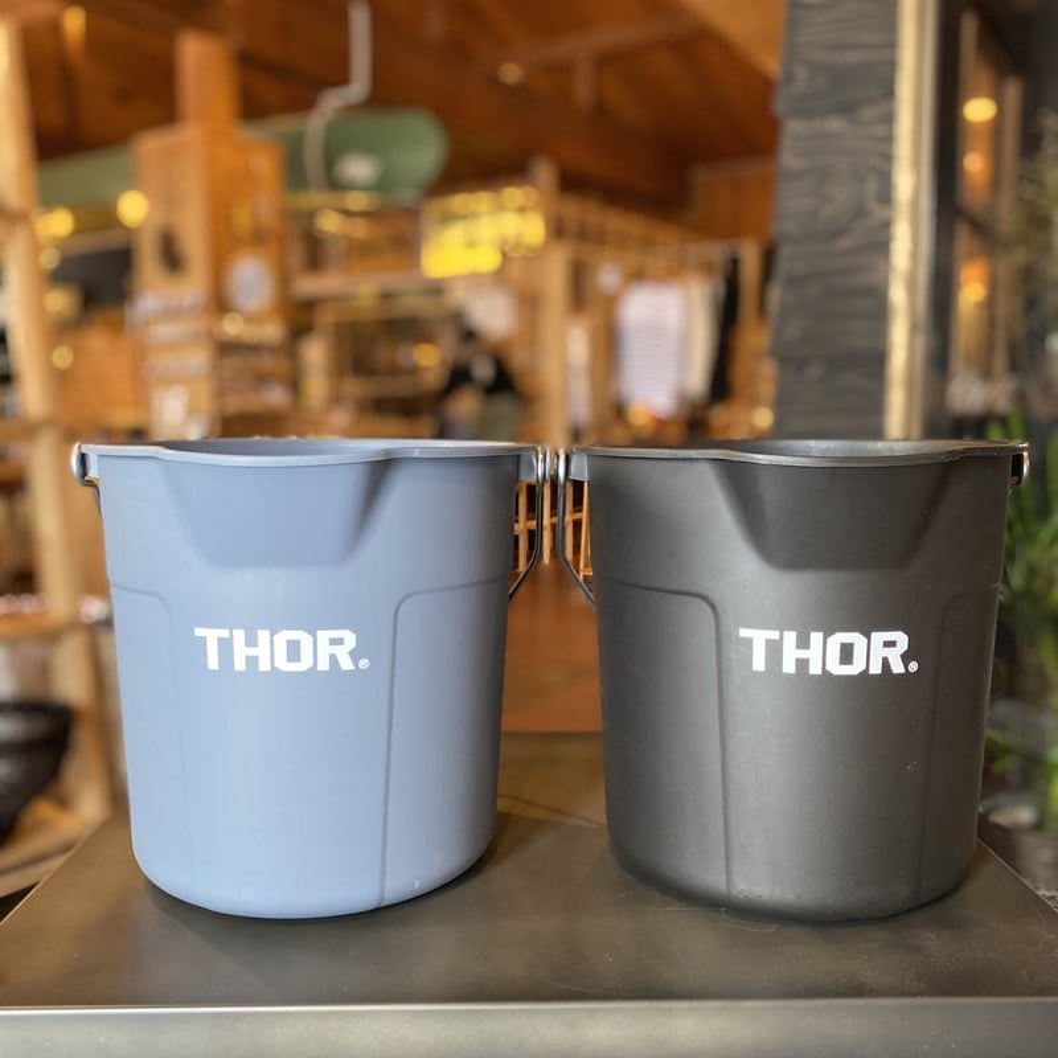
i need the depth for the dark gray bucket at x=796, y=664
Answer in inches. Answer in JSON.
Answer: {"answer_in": 37.1}
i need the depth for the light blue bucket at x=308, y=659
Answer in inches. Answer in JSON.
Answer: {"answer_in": 37.2}
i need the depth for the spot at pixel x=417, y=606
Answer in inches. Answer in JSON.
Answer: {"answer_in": 37.9}
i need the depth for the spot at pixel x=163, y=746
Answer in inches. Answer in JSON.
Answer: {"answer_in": 38.8}
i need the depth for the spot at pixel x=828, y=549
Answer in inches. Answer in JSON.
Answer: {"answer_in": 36.5}
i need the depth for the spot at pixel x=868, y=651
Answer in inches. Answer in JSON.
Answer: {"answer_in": 37.0}
